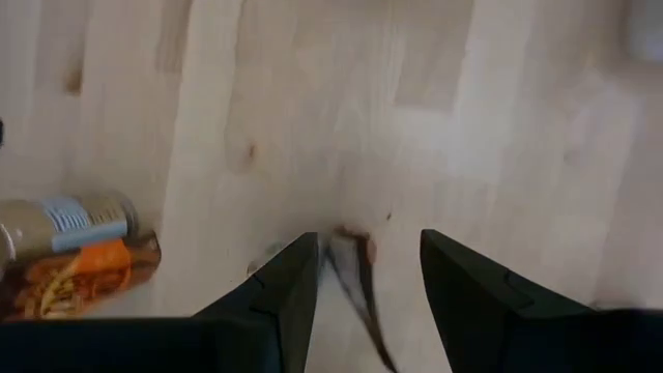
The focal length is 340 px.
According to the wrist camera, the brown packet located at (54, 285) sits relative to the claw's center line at 3.3 inches down.
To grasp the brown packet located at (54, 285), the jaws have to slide left.
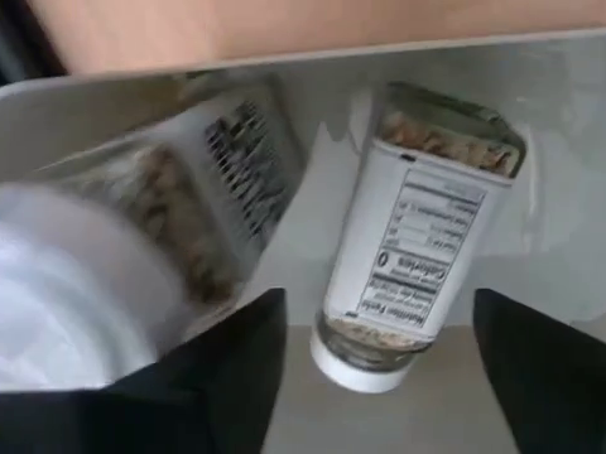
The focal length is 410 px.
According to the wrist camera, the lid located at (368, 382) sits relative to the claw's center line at 1.9 inches down.
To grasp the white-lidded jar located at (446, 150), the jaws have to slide right.
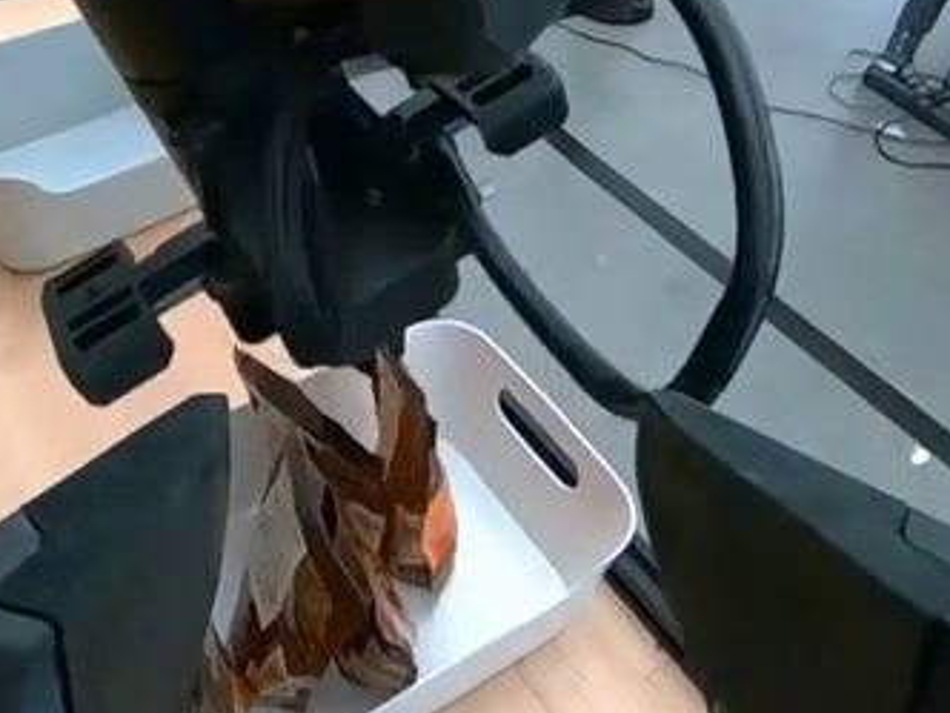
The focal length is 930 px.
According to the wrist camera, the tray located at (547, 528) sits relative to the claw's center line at 8.2 inches down.
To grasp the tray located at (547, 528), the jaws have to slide right.
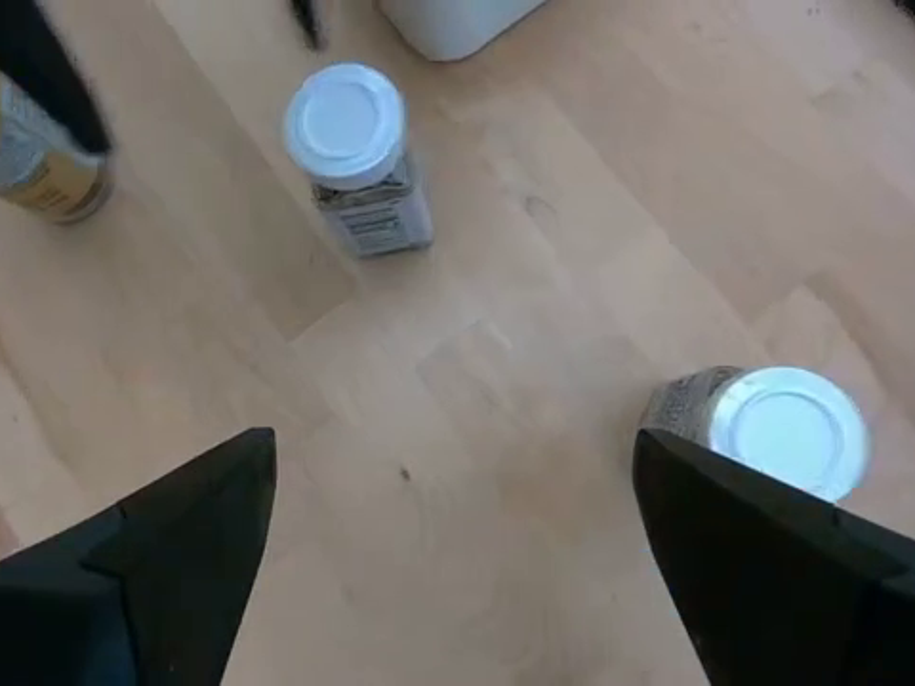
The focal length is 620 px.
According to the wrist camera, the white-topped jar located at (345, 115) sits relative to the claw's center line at 2.2 inches up.
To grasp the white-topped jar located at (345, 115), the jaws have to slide left.
